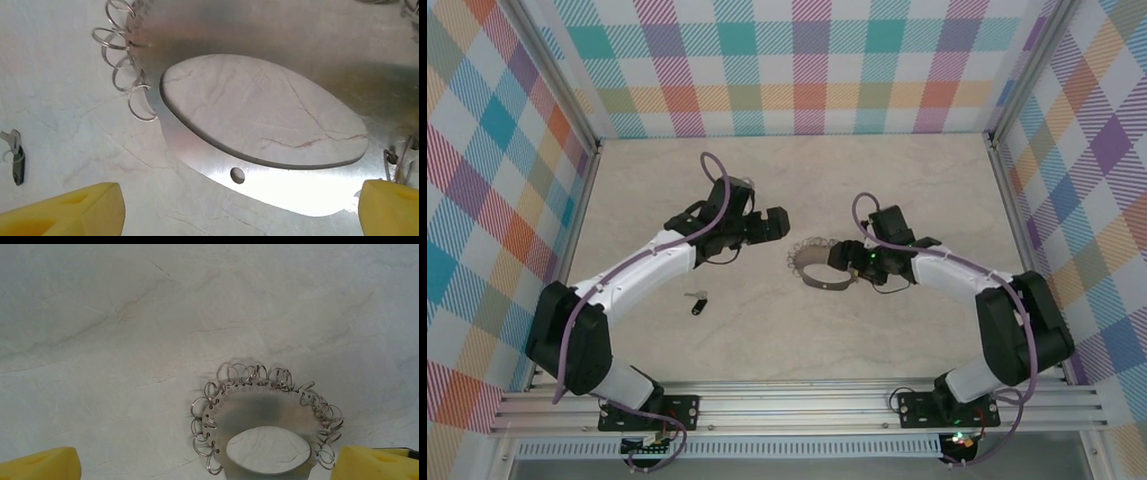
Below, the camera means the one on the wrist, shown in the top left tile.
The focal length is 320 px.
Input: how far in front of the tool tip is the key located at [15, 160], along the approach
A: 0.191m
B: 0.307m
Output: A: 0.191m
Input: Whether the key located at [15, 160] is to the gripper's right.
A: Yes
B: No
Output: B: No
